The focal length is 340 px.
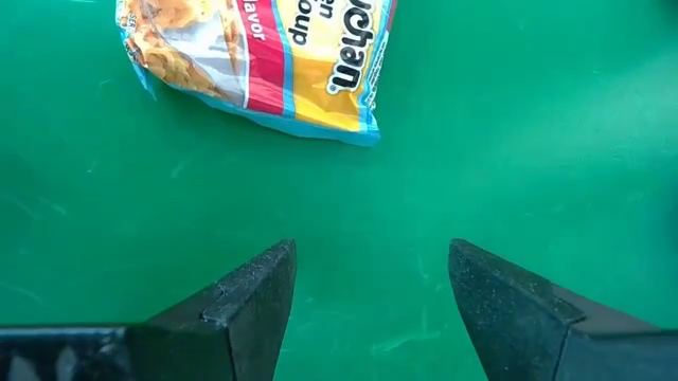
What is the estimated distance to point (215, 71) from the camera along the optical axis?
0.134 m

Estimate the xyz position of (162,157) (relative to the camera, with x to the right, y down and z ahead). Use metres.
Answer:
(-0.079, -0.016, 0.151)

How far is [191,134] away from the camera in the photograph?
0.509 feet

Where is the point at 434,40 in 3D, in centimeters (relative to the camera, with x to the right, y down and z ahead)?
(5.4, -9.0, 20.0)

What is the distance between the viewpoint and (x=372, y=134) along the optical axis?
0.167m

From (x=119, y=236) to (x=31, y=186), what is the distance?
0.123ft

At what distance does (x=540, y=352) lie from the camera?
64mm

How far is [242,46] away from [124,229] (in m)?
0.091

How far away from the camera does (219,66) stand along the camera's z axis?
13.5cm

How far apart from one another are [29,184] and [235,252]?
0.278 feet

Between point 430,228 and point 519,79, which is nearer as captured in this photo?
point 430,228

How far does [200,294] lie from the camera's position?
0.226 feet

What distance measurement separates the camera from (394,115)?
188mm

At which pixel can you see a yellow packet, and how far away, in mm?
(265, 53), 140 mm

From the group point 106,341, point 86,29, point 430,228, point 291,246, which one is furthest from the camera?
point 430,228

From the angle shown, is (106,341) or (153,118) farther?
(153,118)

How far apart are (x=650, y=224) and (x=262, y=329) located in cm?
29.7

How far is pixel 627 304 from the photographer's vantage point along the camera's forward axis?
233 mm
